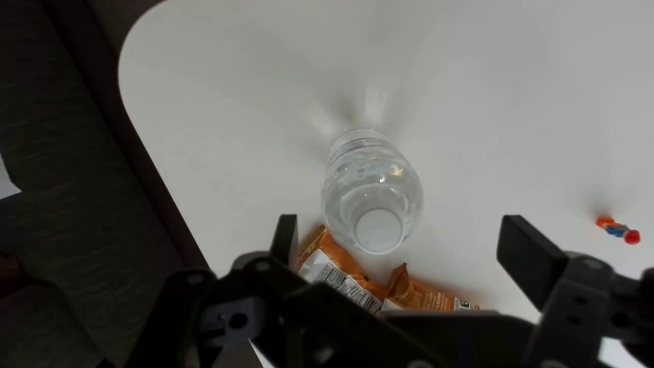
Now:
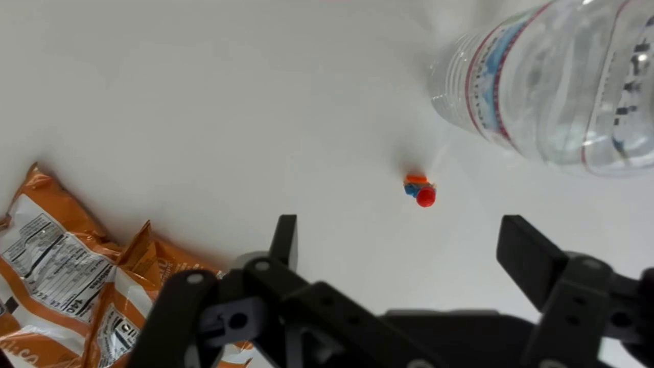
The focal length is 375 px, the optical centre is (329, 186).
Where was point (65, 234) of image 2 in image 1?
[346, 276]
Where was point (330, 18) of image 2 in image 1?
[551, 113]
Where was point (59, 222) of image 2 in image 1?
[338, 267]
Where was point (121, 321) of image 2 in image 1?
hidden
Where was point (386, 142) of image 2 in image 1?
[584, 196]
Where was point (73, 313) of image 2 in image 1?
hidden
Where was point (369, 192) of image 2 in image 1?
[568, 232]
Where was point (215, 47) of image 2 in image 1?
[464, 136]
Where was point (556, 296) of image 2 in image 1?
on the gripper
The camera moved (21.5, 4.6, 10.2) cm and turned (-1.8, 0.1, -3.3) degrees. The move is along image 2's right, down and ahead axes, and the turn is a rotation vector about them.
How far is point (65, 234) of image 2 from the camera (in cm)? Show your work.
Same point in image 1: (346, 276)
Lens distortion: small
Corrected for the turn = (346, 276) rotated by (1.8, -0.1, 3.3) degrees = (340, 264)
Shift in x = 340 - 65 = 275 px
Pixels from centre = 340 - 329 = 11 px
Depth = (focal length * move right - pixels from centre * move ahead) / shift = (375 * 21.5 - 11 * 10.2) / 275 = (8062.5 - 112.2) / 275 = 7950.3 / 275 = 28.9 cm
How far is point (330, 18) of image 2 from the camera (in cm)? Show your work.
Same point in image 1: (551, 113)
Lens distortion: small
Corrected for the turn = (551, 113) rotated by (1.8, -0.1, 3.3) degrees = (556, 114)
Shift in x = 556 - 330 = 226 px
Pixels from centre = 556 - 329 = 227 px
Depth = (focal length * move right - pixels from centre * move ahead) / shift = (375 * 21.5 - 227 * 10.2) / 226 = (8062.5 - 2315.4) / 226 = 5747.1 / 226 = 25.4 cm
